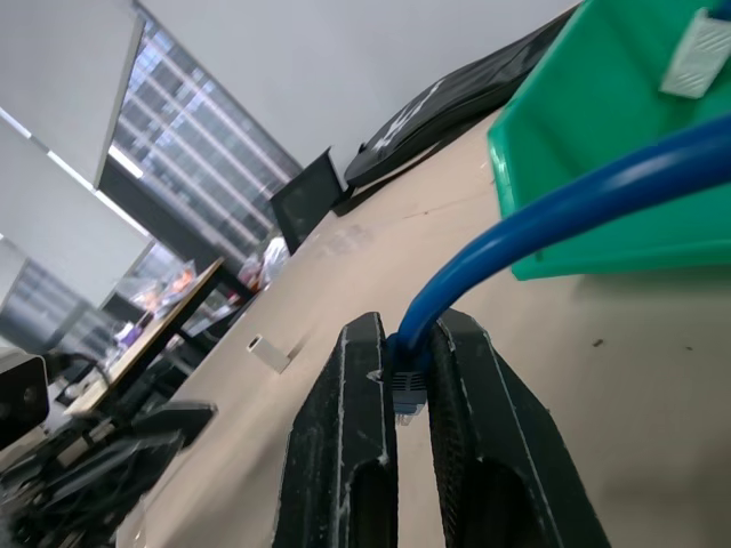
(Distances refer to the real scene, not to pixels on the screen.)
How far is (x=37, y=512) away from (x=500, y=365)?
225 mm

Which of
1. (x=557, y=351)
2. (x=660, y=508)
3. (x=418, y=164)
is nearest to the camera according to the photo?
(x=660, y=508)

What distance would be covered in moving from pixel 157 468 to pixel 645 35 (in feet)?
0.960

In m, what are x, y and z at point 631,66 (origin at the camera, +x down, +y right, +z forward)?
(-0.099, 0.129, 0.210)

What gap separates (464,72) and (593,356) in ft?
1.552

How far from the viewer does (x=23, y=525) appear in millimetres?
195

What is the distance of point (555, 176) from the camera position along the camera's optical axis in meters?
0.190

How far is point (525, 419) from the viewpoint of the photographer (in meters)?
0.064

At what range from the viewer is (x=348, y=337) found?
0.082 meters

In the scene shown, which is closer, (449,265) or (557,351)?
(449,265)

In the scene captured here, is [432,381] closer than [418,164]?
Yes

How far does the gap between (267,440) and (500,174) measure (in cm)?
22.0

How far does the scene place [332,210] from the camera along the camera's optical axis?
66.9cm

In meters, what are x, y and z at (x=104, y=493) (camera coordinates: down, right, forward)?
(0.099, -0.115, 0.201)

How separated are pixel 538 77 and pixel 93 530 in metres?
0.289

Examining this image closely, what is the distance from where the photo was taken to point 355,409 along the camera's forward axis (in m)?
0.065

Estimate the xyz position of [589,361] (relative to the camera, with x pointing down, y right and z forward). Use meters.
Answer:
(0.030, 0.081, 0.157)

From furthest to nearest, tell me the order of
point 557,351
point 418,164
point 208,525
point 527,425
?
point 418,164
point 208,525
point 557,351
point 527,425

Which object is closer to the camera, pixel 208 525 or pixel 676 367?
pixel 676 367

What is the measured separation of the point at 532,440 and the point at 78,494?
214mm

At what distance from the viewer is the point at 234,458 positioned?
0.315 metres

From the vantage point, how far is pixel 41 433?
0.735ft

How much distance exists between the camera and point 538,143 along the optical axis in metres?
0.191
